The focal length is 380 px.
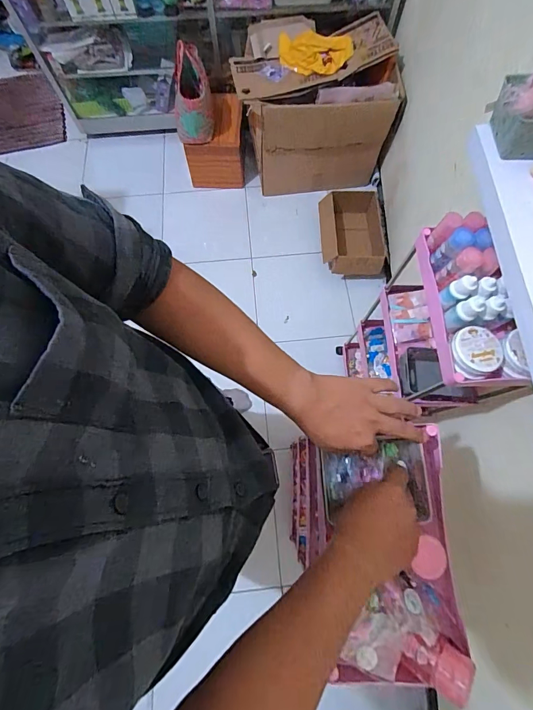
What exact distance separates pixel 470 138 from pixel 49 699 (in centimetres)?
176.9

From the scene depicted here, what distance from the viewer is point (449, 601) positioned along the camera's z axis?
1.890 feet

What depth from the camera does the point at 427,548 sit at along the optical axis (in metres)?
0.520

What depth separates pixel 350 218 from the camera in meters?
1.644

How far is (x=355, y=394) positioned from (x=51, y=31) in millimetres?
1685

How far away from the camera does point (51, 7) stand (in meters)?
1.105

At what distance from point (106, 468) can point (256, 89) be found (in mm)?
1469

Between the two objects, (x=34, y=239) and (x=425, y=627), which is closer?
(x=34, y=239)

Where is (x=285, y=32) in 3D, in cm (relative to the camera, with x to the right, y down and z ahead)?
(7.6, -127.1, 126.4)

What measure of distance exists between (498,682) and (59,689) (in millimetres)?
923

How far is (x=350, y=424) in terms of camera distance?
0.477m

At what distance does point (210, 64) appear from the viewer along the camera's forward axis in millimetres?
1411

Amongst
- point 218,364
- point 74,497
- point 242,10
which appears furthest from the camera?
point 242,10

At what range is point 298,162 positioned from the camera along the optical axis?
1.476m

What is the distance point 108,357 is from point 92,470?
71 mm

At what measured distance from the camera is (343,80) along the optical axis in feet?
4.109

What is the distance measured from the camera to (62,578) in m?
0.229

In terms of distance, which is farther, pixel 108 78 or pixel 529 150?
pixel 108 78

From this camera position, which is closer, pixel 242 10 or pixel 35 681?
pixel 35 681

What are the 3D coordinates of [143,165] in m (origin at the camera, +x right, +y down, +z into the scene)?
(-0.641, -1.016, 1.836)

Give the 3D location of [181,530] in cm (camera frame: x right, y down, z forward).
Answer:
(-6.6, 13.0, 32.9)

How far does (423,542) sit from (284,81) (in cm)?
146.6

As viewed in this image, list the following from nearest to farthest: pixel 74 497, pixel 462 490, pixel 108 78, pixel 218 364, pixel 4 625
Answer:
1. pixel 4 625
2. pixel 74 497
3. pixel 218 364
4. pixel 462 490
5. pixel 108 78
